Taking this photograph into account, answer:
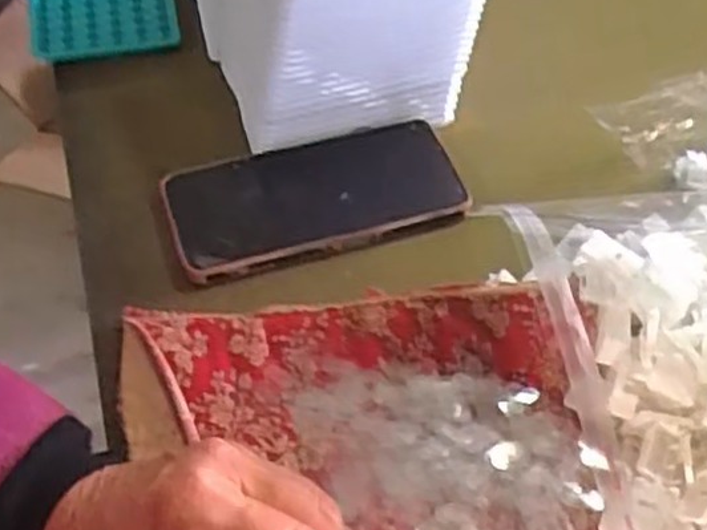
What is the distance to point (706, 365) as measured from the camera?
402mm

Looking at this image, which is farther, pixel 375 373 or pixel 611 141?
pixel 611 141

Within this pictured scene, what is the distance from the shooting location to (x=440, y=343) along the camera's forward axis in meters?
0.45

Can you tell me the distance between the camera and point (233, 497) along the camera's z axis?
33.5 cm

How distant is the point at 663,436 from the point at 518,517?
0.249ft

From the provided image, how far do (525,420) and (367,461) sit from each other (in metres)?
0.08

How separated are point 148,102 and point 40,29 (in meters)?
0.13

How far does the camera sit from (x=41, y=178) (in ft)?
3.94

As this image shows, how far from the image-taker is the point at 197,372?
0.44 m

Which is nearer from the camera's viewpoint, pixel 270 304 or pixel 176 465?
pixel 176 465

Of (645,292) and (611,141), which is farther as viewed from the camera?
(611,141)

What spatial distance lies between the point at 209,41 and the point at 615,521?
39.1 cm

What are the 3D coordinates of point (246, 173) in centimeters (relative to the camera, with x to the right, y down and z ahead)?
(-6.1, -5.2, 52.2)

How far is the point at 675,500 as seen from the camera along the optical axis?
392 mm

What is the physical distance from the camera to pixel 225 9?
0.57 m

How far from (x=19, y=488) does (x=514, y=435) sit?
0.720 ft

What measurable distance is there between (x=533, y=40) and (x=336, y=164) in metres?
0.40

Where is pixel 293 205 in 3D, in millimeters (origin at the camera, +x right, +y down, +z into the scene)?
(-34, -33, 513)

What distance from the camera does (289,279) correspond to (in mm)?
481

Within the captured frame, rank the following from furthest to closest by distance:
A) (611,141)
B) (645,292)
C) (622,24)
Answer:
(622,24) → (611,141) → (645,292)

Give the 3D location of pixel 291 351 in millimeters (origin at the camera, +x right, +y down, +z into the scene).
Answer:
(-31, 43, 448)

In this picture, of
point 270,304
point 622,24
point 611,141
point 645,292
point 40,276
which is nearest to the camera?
point 645,292

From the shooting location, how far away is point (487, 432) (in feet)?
1.39
